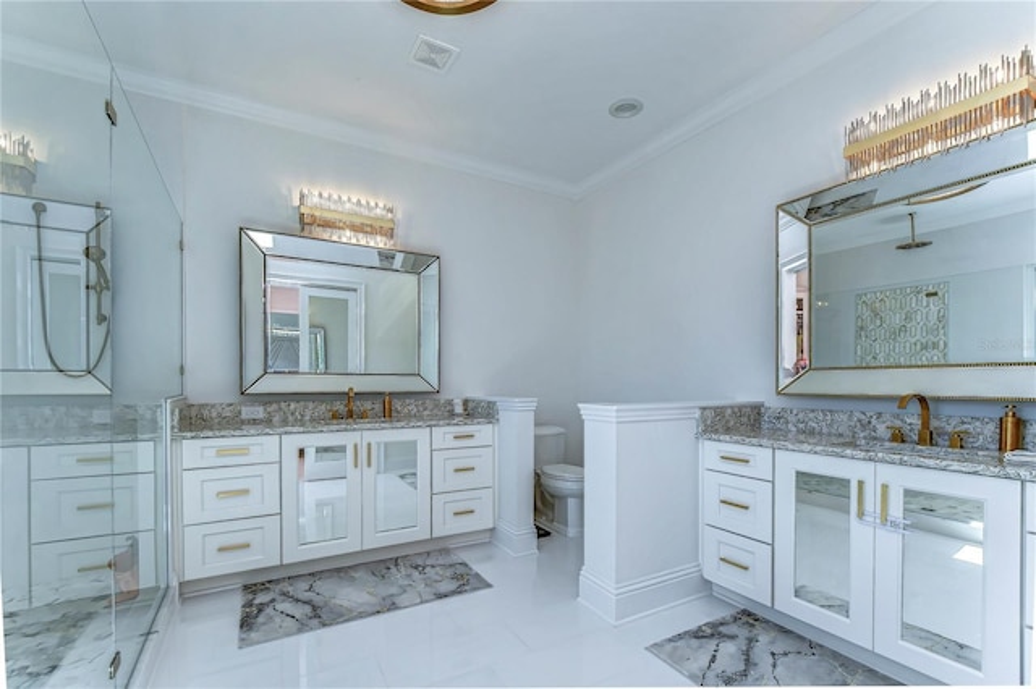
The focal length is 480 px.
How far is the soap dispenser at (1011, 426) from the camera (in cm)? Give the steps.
Edges: (1011, 404), (1011, 452)
True size ≈ 17.5 cm
Apparent size = 452 − 404 = 48 px
Depth = focal length × true size / apparent size = 480 × 17.5 / 48 = 175.0 cm
